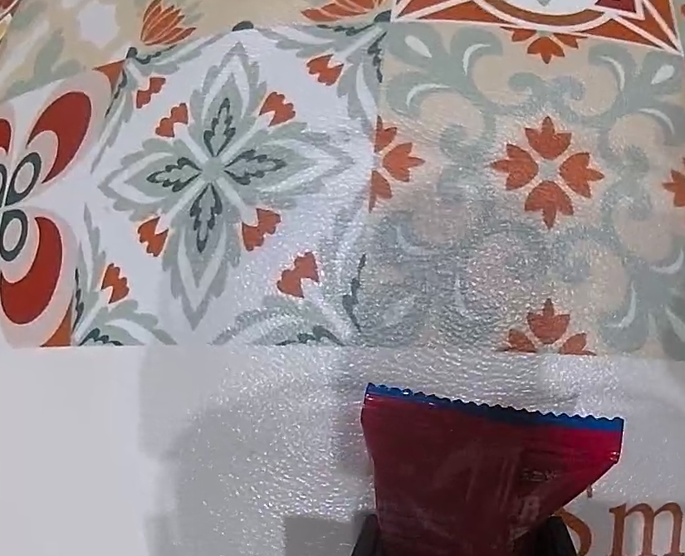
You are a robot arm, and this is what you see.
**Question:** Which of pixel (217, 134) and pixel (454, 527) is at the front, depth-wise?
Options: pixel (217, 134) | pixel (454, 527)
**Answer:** pixel (454, 527)

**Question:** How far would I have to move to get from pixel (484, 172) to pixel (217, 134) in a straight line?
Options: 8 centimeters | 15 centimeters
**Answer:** 8 centimeters

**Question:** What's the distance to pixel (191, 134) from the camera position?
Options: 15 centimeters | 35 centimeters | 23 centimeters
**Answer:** 15 centimeters

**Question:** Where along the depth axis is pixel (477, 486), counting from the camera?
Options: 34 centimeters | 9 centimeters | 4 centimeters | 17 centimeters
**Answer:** 9 centimeters

